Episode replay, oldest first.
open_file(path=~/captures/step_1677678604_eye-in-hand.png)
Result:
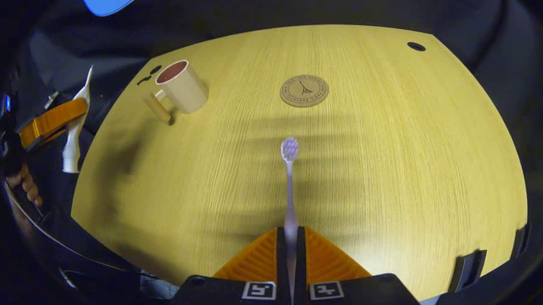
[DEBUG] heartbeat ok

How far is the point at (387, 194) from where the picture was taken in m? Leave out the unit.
0.216
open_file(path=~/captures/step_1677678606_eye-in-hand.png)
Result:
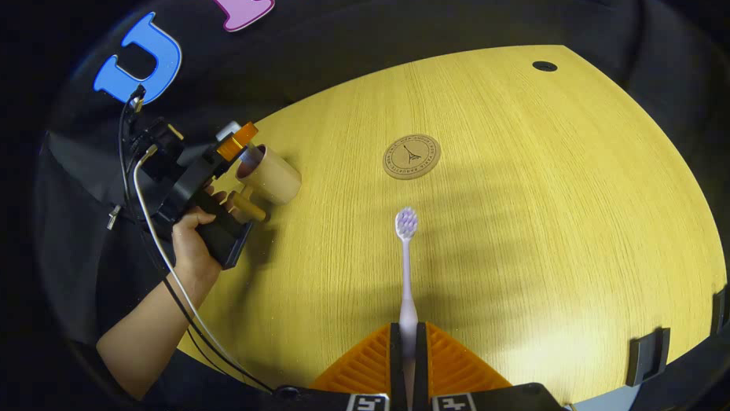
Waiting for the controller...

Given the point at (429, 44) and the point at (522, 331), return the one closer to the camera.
point at (522, 331)
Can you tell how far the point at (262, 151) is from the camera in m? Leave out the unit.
0.398
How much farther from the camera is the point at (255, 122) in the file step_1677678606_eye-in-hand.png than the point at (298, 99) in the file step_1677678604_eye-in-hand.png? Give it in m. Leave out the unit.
0.376
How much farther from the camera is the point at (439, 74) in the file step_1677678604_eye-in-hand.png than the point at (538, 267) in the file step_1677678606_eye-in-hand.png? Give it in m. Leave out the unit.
0.075
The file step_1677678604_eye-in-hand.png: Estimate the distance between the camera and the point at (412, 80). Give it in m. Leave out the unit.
0.296
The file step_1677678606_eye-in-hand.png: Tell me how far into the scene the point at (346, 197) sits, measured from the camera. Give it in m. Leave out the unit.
0.376
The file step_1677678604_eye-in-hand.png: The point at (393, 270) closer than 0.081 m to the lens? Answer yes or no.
no
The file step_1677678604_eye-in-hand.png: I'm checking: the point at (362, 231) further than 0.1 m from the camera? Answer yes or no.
yes
